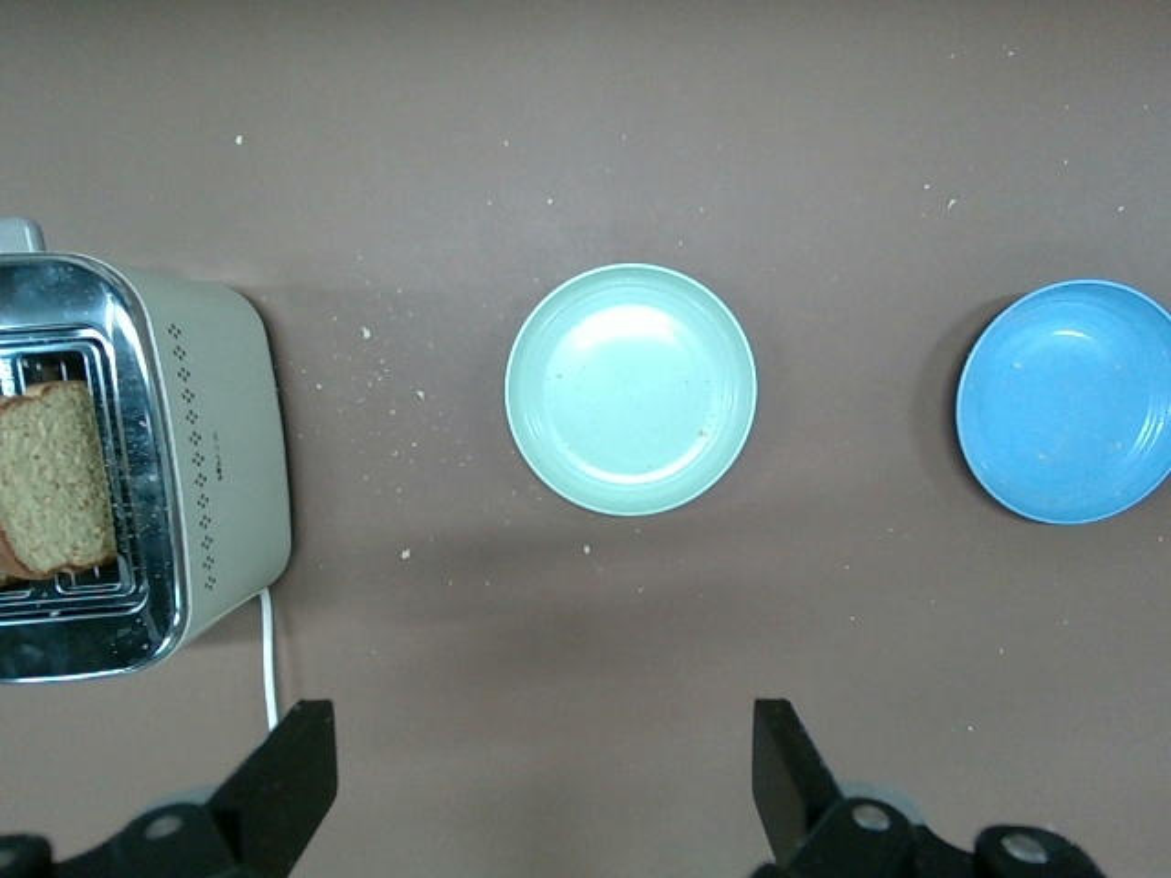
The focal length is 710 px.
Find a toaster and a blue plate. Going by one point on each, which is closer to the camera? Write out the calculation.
Toaster: pixel (172, 357), depth: about 42.3 cm
Blue plate: pixel (1063, 403), depth: about 59.0 cm
Comparison: 42.3 < 59.0
Closer to the camera: toaster
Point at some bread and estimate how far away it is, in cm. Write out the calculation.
Location: (55, 485)
Edges: (57, 383), (57, 571)
Apparent size = 571 - 383 = 188 px
Real size: about 10.6 cm
Depth = focal length * real size / apparent size = 710 * 10.6 / 188 = 40.0 cm
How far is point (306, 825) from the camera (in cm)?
13.6
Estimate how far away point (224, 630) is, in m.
0.602
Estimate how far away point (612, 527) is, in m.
0.600
